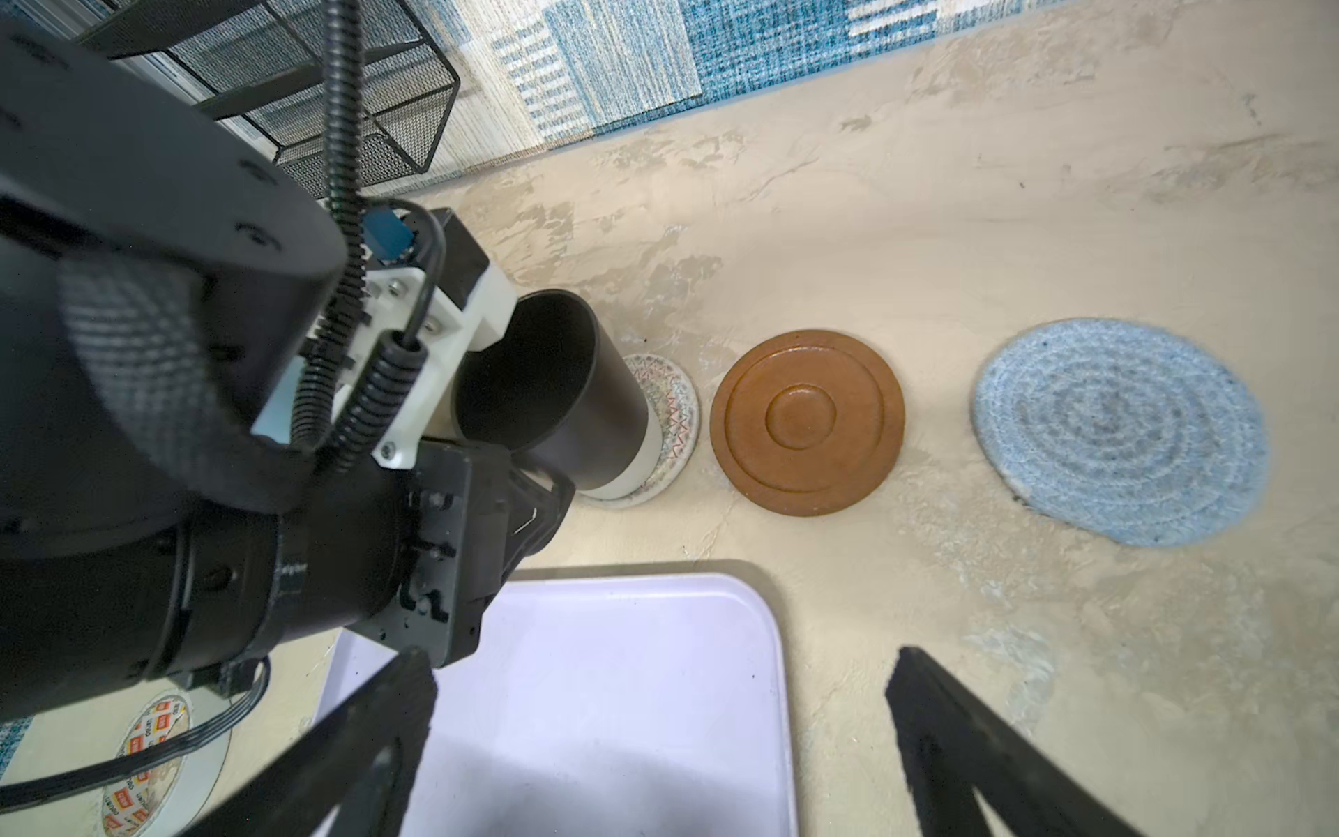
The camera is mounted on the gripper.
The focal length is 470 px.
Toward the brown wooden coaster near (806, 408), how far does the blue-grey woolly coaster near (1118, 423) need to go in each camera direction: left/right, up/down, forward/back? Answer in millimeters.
Left 133 mm / up 7 mm / forward 56 mm.

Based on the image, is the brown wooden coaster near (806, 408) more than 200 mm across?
No.

